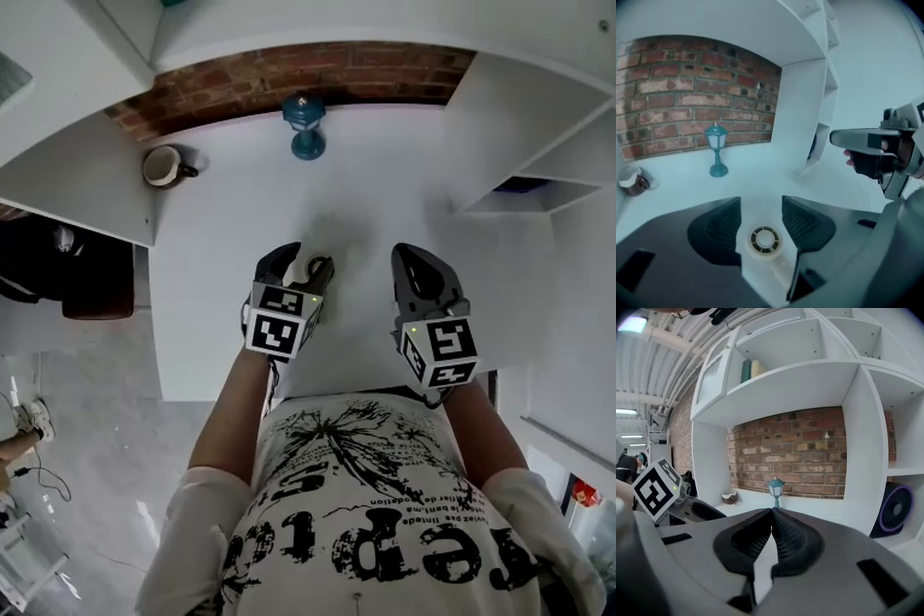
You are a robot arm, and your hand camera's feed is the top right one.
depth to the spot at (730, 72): 313 millimetres.
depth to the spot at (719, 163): 328 millimetres.
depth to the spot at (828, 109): 509 millimetres.
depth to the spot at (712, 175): 312 millimetres.
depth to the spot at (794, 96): 381 millimetres.
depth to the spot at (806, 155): 402 millimetres.
